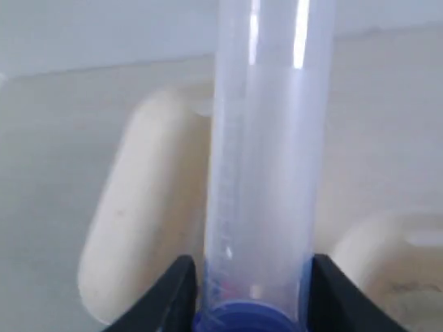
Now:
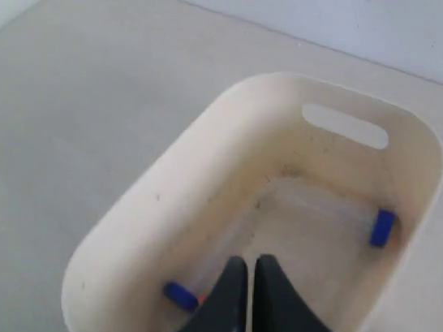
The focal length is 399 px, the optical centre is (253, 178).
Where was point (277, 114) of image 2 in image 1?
[191, 124]
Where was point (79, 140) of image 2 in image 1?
[68, 213]
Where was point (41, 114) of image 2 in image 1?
[32, 208]
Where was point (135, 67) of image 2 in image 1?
[89, 142]
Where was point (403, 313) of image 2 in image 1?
[337, 222]
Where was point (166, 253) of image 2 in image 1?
[154, 254]
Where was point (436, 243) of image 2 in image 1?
[344, 165]
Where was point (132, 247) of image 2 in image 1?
[123, 255]
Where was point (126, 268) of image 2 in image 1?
[125, 271]
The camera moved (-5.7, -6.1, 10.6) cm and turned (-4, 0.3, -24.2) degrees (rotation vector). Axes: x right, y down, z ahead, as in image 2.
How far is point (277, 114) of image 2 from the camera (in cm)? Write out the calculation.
Same point in image 1: (191, 124)
Lens distortion: small
Corrected for the turn = (191, 124) rotated by (4, -0.3, 24.2) degrees = (222, 75)
Disparity in x = 222 − 277 = -55 px
Pixels from centre = 222 − 253 = -31 px
Depth = (focal length × move right − pixels from centre × move ahead) ÷ disparity = (399 × (-5.7) − (-31) × 10.6) ÷ (-55) = (-2274.3 − (-328.6)) ÷ (-55) = -1945.7 ÷ (-55) = 35.4 cm
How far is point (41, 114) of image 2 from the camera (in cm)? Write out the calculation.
Same point in image 1: (32, 208)
Lens distortion: small
Corrected for the turn = (32, 208) rotated by (4, -0.3, 24.2) degrees = (41, 87)
Disparity in y = 87 − 114 = -27 px
Pixels from centre = 87 − 178 = -91 px
Depth = (focal length × move down − pixels from centre × move ahead) ÷ disparity = (399 × (-6.1) − (-91) × 10.6) ÷ (-27) = (-2433.9 − (-964.6)) ÷ (-27) = -1469.3 ÷ (-27) = 54.4 cm
